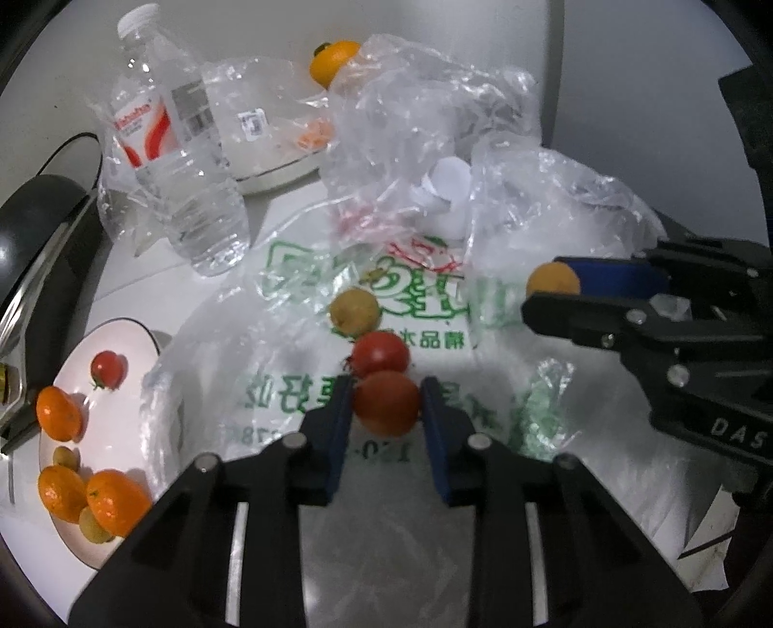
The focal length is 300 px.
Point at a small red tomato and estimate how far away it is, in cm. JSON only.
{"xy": [377, 351], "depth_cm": 13.4}
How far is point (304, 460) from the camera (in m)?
0.073
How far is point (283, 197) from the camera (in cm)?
27.4
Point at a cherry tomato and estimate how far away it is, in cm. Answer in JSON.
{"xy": [387, 402], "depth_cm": 11.0}
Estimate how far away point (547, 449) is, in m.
0.118
